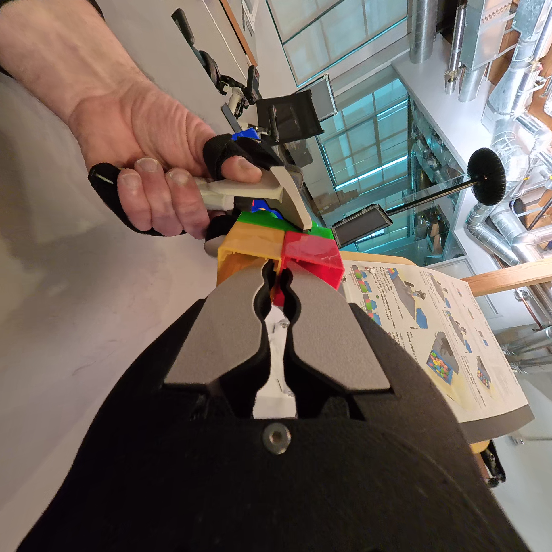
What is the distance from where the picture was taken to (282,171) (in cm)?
16.6

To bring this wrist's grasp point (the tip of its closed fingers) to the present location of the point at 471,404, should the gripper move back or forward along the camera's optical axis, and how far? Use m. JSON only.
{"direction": "forward", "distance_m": 0.229}

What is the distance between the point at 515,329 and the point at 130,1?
4.802 metres

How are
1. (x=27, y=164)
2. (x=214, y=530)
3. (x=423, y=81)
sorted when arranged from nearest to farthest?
(x=214, y=530), (x=27, y=164), (x=423, y=81)

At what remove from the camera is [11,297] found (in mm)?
157

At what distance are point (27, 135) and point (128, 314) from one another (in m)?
0.171

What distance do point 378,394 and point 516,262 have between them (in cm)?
405.9

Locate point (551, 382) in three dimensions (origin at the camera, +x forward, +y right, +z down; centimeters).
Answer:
(314.1, 373.4, 144.1)

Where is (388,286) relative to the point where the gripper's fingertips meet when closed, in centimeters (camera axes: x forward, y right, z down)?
(29.9, 21.5, 2.8)

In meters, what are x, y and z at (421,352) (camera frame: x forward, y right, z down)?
(0.392, 0.247, 0.130)

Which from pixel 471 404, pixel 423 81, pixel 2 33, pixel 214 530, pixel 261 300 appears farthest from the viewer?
pixel 423 81

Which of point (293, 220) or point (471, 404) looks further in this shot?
point (471, 404)

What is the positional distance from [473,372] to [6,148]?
2.173 ft

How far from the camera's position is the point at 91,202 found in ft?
0.743

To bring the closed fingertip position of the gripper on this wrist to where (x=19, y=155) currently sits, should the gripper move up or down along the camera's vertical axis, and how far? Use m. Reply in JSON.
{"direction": "up", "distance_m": 0.089}

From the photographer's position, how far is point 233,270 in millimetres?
129

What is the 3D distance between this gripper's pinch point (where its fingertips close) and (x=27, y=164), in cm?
22.4

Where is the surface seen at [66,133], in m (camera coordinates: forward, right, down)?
(0.227, -0.205, -0.140)

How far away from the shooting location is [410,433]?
0.055 meters

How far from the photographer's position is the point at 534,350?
284.2 centimetres

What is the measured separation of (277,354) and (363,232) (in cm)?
109.5

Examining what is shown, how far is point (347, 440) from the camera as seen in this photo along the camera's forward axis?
1.96 inches

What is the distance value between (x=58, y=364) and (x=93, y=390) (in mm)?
33

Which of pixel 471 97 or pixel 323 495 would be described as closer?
pixel 323 495

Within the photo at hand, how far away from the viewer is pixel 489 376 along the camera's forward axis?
0.430 metres

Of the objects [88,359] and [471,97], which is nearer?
[88,359]

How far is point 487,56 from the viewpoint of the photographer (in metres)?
2.706
